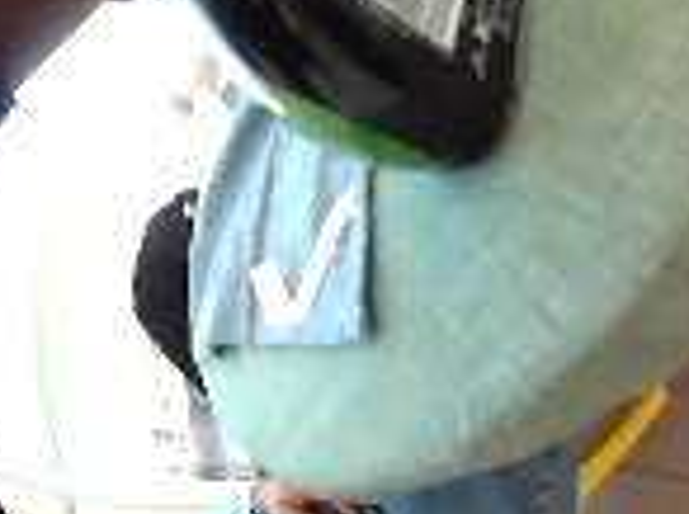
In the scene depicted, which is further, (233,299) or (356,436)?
(233,299)

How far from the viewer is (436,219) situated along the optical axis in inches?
5.66

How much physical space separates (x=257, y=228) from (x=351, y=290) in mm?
154

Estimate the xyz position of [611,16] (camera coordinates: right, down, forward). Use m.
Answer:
(0.085, -0.078, 0.088)

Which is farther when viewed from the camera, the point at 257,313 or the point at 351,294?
the point at 257,313

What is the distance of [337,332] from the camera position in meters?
0.182

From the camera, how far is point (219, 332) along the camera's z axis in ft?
1.142

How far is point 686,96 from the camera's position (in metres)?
0.067

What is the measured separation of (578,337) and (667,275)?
0.098ft

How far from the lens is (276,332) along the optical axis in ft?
0.803

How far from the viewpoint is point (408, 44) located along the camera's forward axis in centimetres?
9.7

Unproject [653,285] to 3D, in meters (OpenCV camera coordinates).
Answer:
(0.077, 0.012, 0.078)

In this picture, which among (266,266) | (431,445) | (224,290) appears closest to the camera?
(431,445)

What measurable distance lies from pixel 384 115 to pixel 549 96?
57 mm

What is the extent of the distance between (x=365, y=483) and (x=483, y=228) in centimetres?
12.8

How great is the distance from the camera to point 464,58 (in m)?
0.104

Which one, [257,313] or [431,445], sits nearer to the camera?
[431,445]

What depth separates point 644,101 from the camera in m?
0.079

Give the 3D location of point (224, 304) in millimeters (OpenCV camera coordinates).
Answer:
(-110, 45, 349)

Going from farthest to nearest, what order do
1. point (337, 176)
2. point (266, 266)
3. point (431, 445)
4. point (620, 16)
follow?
1. point (266, 266)
2. point (337, 176)
3. point (431, 445)
4. point (620, 16)

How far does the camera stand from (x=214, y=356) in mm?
373

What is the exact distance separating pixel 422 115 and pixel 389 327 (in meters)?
0.086

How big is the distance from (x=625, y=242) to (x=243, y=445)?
0.298m
